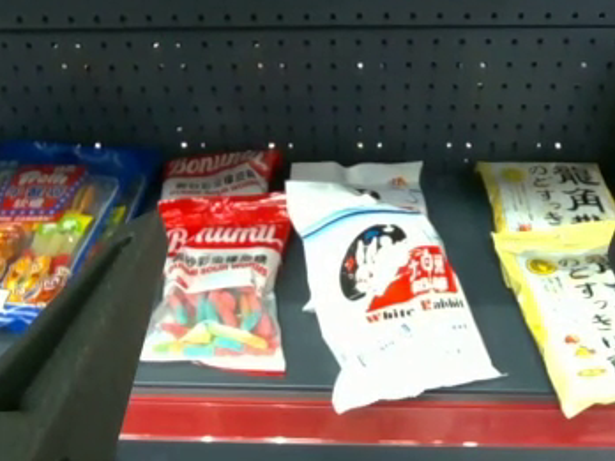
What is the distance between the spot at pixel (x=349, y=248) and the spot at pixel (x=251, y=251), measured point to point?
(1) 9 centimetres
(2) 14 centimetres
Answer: 1
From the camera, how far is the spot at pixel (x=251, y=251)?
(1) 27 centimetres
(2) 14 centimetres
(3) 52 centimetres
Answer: 3
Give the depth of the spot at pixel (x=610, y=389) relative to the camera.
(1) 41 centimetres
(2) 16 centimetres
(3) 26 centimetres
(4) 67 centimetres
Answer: 1
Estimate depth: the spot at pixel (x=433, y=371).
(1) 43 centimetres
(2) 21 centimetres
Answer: 1
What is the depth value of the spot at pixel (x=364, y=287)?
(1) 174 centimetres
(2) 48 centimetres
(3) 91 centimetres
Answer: 2
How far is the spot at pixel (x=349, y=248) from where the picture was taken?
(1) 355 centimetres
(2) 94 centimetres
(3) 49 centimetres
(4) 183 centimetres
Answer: 3
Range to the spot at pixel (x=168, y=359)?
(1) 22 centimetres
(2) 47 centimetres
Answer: 2
